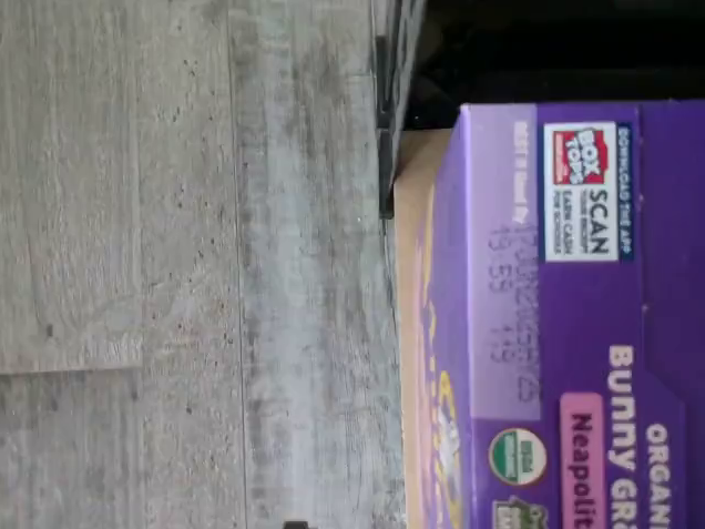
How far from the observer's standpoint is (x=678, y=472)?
114 millimetres

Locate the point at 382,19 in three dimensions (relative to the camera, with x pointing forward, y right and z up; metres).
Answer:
(0.410, 0.019, 0.148)

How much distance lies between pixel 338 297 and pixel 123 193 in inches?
5.56

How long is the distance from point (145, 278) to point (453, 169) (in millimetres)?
296

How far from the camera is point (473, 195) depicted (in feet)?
0.394

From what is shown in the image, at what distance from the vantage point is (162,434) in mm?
387

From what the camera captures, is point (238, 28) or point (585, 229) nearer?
point (585, 229)

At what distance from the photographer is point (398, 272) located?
0.324 m

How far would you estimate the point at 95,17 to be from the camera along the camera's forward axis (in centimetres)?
40.9

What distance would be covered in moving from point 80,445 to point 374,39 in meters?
0.294

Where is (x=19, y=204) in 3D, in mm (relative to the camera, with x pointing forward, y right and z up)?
(400, -196, 35)

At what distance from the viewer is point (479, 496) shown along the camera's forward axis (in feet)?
0.386

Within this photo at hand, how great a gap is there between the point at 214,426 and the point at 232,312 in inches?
2.61

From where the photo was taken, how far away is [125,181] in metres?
0.400

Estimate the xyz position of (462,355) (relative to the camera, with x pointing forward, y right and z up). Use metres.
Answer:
(0.125, 0.021, -0.017)

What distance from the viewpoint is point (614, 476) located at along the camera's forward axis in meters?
0.114

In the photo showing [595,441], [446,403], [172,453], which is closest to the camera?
[595,441]

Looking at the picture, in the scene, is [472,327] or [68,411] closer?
[472,327]

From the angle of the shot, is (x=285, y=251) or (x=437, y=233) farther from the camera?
(x=285, y=251)

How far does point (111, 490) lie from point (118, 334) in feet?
0.291

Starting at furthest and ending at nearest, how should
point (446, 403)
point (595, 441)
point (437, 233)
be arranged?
point (437, 233) > point (446, 403) > point (595, 441)

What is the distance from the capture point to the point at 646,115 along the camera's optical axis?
11.9 centimetres

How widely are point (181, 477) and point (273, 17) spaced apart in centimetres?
27.7
